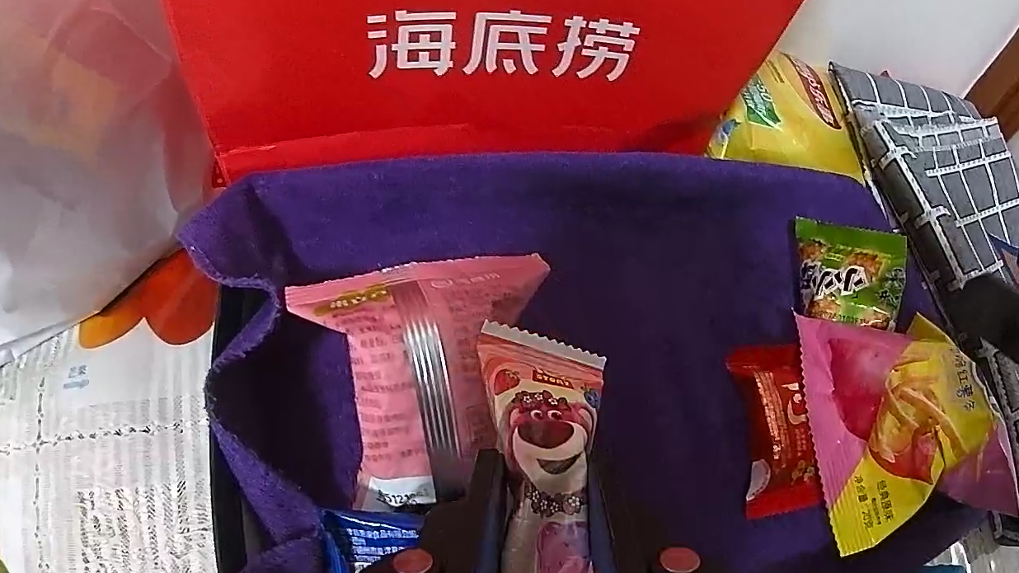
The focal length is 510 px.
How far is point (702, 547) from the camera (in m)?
0.177
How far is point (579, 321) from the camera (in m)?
0.208
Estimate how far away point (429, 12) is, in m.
0.136
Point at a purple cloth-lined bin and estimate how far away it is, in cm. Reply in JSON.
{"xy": [634, 259], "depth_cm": 22.6}
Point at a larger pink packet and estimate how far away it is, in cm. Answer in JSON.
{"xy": [403, 358], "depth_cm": 12.6}
